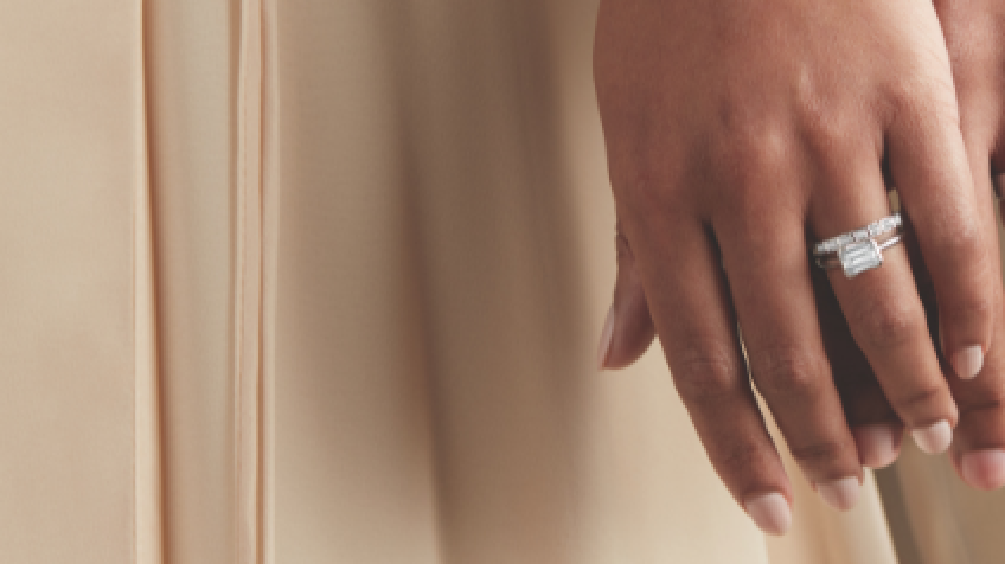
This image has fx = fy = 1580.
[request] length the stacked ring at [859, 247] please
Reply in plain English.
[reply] The span of the stacked ring at [859, 247] along its longest direction is 0.020 metres.
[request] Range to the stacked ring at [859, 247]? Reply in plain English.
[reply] The camera is separated from the stacked ring at [859, 247] by 0.328 metres.
